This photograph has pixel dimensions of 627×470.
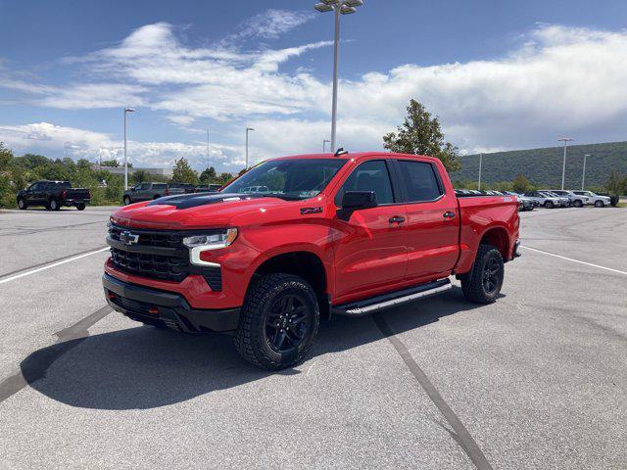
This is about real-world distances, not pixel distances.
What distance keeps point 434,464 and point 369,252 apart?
95.0 inches

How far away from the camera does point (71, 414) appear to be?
11.7 feet

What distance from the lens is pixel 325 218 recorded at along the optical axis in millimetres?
4648

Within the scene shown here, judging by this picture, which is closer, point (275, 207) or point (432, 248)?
point (275, 207)

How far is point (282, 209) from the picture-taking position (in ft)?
14.2

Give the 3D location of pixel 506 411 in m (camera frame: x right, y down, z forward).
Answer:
(1.38, 1.27, 3.67)

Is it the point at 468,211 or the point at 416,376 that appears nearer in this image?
the point at 416,376

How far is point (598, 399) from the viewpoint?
3.91 meters

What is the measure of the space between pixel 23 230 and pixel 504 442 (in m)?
17.2

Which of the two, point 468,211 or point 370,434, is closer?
point 370,434

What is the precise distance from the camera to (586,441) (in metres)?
3.25

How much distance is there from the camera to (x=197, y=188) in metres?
36.4

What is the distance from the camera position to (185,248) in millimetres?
4000

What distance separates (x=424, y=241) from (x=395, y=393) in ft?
7.38

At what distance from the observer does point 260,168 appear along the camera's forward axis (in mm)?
5934

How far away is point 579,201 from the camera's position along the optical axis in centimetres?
4984

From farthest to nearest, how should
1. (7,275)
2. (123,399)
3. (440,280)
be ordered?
(7,275)
(440,280)
(123,399)

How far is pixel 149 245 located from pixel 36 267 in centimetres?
634

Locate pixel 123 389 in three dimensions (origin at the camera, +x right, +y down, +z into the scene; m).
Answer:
(-1.48, 1.20, 3.99)

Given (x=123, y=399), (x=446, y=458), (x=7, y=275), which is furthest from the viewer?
(x=7, y=275)

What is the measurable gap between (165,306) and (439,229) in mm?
3357

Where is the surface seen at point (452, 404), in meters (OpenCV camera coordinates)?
(1.02, 1.25, 3.76)

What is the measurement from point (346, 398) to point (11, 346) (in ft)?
11.0
